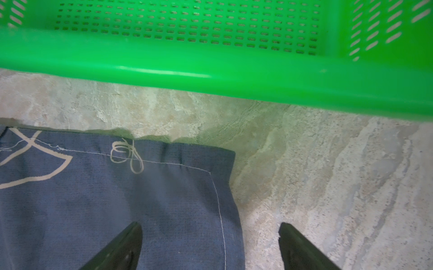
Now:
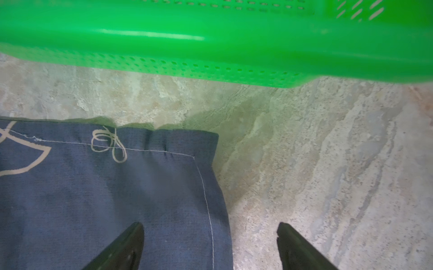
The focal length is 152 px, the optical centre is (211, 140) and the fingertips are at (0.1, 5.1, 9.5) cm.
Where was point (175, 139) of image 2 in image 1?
[191, 154]
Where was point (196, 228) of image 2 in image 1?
[209, 241]
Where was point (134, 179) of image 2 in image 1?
[150, 190]
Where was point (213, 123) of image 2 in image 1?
[227, 137]
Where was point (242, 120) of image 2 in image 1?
[255, 134]
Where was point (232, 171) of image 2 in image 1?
[245, 185]
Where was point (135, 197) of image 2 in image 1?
[151, 208]
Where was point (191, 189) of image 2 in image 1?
[205, 202]
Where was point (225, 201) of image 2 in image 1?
[237, 215]
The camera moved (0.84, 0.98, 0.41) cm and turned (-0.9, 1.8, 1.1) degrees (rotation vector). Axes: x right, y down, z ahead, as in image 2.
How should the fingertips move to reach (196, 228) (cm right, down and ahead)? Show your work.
Same point in image 1: (209, 241)
Lens distortion: small
Without the rotation = (209, 241) rotated by (0.9, -1.8, -1.1) degrees = (206, 238)
Parallax in x = 206 - 196 = 10 px
Pixels from centre = 206 - 211 = -5 px
Depth = (focal length * move right - pixels from centre * move ahead) / parallax = (152 * 0.84 - (-5) * 0.41) / 10 = (127.68 - (-2.05)) / 10 = 129.73 / 10 = 13.0 cm
Right of the camera ≈ -1.2 cm
Down from the camera ≈ 7.0 cm
Offset = (right, down, depth) - fingertips = (-1.2, 7.0, 13.0) - (0.1, 5.1, 9.5) = (-1.3, 1.9, 3.5) cm
Would closing now pinch that exact spot? no
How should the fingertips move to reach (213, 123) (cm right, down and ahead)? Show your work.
Same point in image 1: (227, 137)
Lens distortion: small
Without the rotation = (227, 137) rotated by (0.9, -1.8, -1.1) degrees = (222, 134)
Parallax in y = 134 - 123 = 11 px
Pixels from centre = 134 - 140 = -6 px
Depth = (focal length * move down - pixels from centre * move ahead) / parallax = (152 * 0.98 - (-6) * 0.41) / 11 = (148.96 - (-2.46)) / 11 = 151.42 / 11 = 13.8 cm
Right of the camera = (x - centre x) * depth / focal length = (213 - 211) * 13.8 / 152 = 0.2 cm
Down from the camera = (y - centre y) * depth / focal length = (123 - 140) * 13.8 / 152 = -1.5 cm
Offset = (right, down, depth) - fingertips = (0.2, -1.5, 13.8) - (0.1, 5.1, 9.5) = (0.1, -6.6, 4.3) cm
Would closing now pinch that exact spot? no
